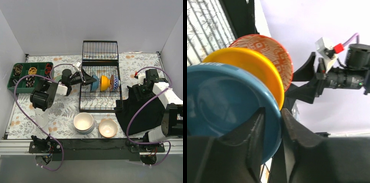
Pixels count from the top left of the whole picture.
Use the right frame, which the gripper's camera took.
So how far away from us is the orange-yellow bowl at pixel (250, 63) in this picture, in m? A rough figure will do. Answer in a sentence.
In camera coordinates, the orange-yellow bowl at pixel (250, 63) has a depth of 0.17 metres.

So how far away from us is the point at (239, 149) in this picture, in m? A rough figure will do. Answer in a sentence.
In camera coordinates, the point at (239, 149) has a depth of 0.05 metres.

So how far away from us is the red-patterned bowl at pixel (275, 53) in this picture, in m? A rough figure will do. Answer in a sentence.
In camera coordinates, the red-patterned bowl at pixel (275, 53) has a depth of 0.26 metres.

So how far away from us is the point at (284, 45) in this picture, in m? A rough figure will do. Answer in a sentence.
In camera coordinates, the point at (284, 45) has a depth of 0.68 metres.

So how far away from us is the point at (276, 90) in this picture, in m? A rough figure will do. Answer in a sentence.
In camera coordinates, the point at (276, 90) has a depth of 0.18 metres.

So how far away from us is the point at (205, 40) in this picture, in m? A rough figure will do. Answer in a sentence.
In camera coordinates, the point at (205, 40) has a depth of 0.24 metres.

